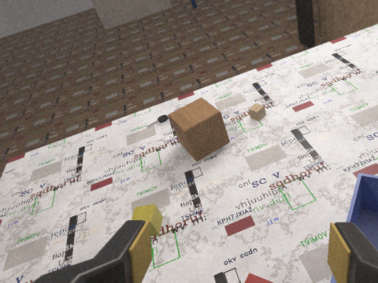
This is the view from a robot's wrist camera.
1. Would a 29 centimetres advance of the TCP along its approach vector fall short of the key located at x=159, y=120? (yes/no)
Yes
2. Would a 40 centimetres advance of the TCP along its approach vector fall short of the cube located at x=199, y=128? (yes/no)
No
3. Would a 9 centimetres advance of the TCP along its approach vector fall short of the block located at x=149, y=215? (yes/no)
Yes
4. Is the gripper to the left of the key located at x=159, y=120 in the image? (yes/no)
No
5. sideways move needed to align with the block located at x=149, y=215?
Just about 102 millimetres left.
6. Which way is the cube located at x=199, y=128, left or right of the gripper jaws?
It's left for the cube located at x=199, y=128.
